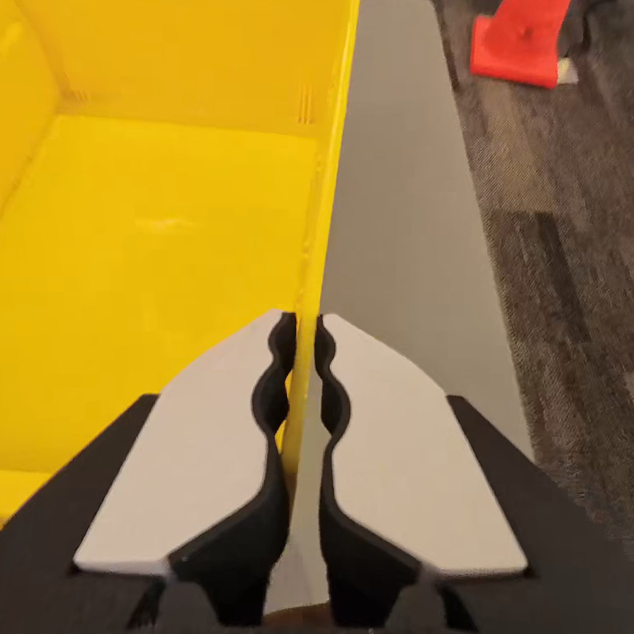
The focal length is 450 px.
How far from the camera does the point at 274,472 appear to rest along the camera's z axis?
2.91 inches

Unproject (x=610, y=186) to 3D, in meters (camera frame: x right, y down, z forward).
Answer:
(0.869, -0.382, 1.405)

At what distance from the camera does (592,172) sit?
1.433m

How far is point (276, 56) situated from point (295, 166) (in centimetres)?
6.3

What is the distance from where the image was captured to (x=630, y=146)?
1.509 meters

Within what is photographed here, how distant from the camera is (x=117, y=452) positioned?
0.077 m

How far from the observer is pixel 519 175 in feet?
4.586

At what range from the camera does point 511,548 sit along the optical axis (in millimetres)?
63

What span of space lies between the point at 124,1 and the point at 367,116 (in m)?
0.207

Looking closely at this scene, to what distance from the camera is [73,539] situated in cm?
6.2

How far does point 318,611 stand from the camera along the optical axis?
0.206 meters

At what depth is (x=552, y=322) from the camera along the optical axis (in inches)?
44.73

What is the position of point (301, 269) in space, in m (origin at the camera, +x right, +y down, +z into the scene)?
(-0.010, -0.027, 0.267)

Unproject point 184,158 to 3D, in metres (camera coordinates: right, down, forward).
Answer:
(-0.089, -0.104, 0.308)
